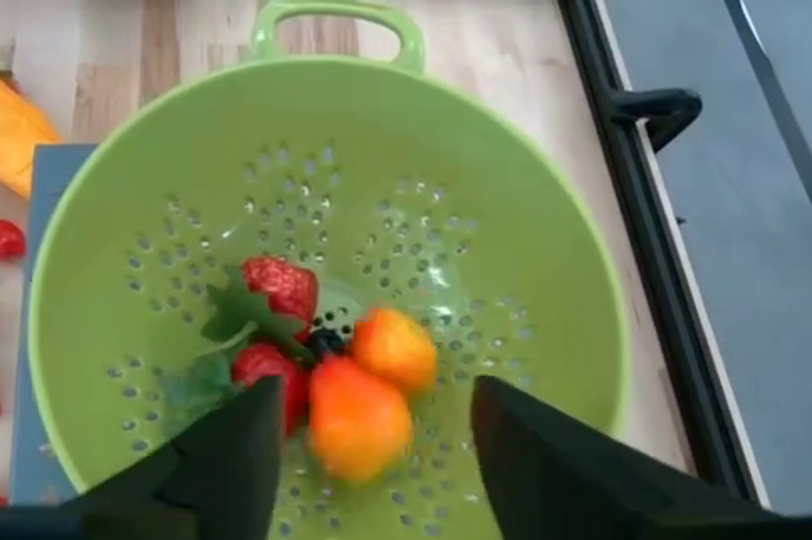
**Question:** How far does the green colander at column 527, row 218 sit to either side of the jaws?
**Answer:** right 5.4 centimeters

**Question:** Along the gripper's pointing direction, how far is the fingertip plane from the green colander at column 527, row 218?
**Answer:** approx. 7.8 centimeters

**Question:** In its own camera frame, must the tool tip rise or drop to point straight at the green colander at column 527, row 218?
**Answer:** up

